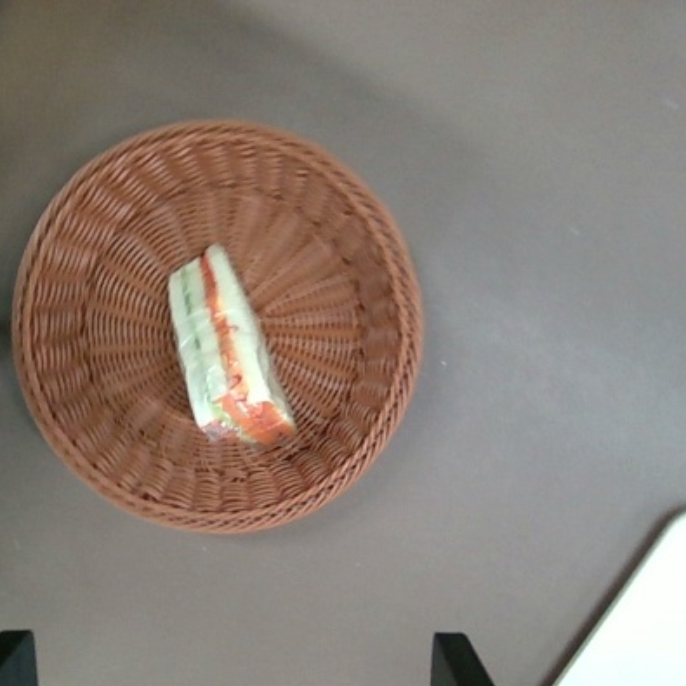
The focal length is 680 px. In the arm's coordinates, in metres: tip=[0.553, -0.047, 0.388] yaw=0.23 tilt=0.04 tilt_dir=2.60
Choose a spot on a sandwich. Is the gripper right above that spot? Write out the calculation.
Sandwich: pixel (230, 348)
Going straight down, the gripper lands at: (283, 433)
Offset right in the image ≈ -0.031 m
Offset up in the image ≈ 0.064 m
Image right, in the arm's axes = (cos(yaw), sin(yaw)) = (cos(0.23), sin(0.23)) = (0.974, 0.228)
Image up, in the arm's axes = (-sin(yaw), cos(yaw)) = (-0.228, 0.974)
Move = offset right × image right + offset up × image up = -0.031 × (0.974, 0.228) + 0.064 × (-0.228, 0.974) = (-0.045, 0.055) m
Goal = tip + move = (0.553, -0.047) + (-0.045, 0.055) = (0.508, 0.008) m
Distance to move = √((-0.045)² + 0.055²) = 0.071 m
Lined up (within 0.02 m)? 0.071 ≥ 0.02, so no
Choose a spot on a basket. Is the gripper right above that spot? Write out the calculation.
Basket: pixel (94, 261)
Going straight down, the gripper lands at: (283, 433)
Offset right in the image ≈ -0.142 m
Offset up in the image ≈ 0.130 m
Image right, in the arm's axes = (cos(yaw), sin(yaw)) = (cos(0.23), sin(0.23)) = (0.974, 0.228)
Image up, in the arm's axes = (-sin(yaw), cos(yaw)) = (-0.228, 0.974)
Move = offset right × image right + offset up × image up = -0.142 × (0.974, 0.228) + 0.130 × (-0.228, 0.974) = (-0.168, 0.094) m
Goal = tip + move = (0.553, -0.047) + (-0.168, 0.094) = (0.385, 0.047) m
Distance to move = √((-0.168)² + 0.094²) = 0.193 m
Lined up (within 0.02 m)? 0.193 ≥ 0.02, so no
